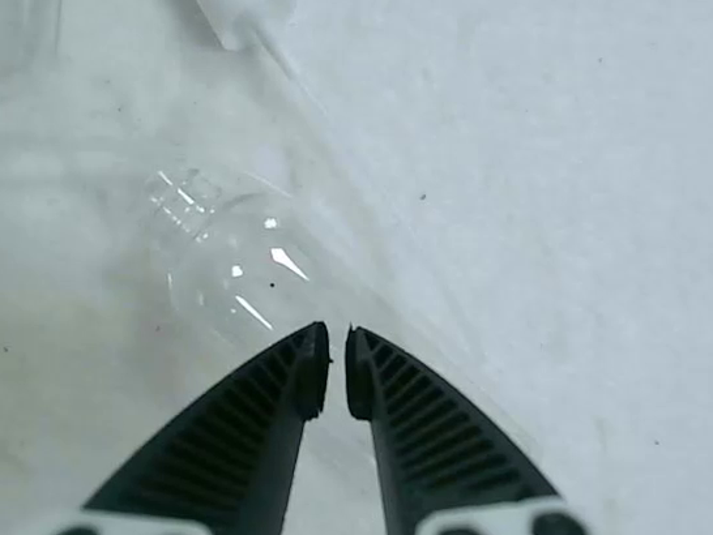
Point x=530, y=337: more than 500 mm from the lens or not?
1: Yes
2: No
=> 2
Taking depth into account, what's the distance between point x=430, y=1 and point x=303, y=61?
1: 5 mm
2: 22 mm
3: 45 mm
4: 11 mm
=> 3
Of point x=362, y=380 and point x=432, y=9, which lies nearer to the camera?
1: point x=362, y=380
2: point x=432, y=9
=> 1
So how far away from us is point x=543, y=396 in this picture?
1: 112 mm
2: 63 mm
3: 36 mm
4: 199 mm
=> 4
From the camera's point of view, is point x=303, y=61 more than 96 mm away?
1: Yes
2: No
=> 1
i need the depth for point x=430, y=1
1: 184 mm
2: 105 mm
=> 1
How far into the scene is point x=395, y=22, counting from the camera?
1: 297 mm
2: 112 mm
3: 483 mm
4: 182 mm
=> 4
